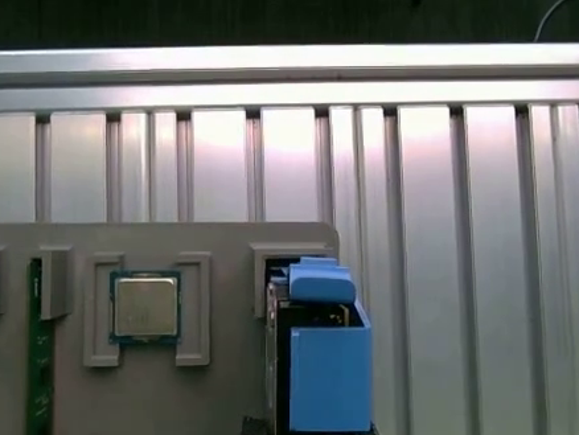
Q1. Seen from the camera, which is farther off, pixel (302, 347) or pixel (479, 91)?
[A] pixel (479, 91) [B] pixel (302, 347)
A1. A

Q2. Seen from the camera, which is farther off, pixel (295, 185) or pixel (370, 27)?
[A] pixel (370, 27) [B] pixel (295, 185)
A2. A

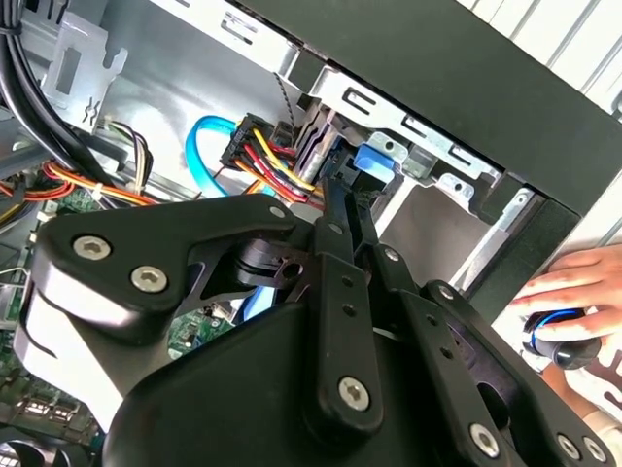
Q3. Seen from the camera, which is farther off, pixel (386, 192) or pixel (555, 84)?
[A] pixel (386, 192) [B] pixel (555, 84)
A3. A

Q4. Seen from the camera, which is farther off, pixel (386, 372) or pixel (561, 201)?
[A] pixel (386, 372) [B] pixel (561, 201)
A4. B

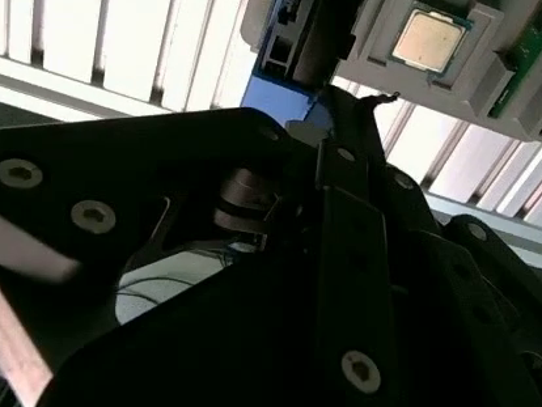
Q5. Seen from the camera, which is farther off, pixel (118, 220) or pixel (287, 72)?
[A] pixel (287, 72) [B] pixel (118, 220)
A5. A

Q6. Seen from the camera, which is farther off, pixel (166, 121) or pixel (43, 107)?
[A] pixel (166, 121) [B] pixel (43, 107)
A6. B

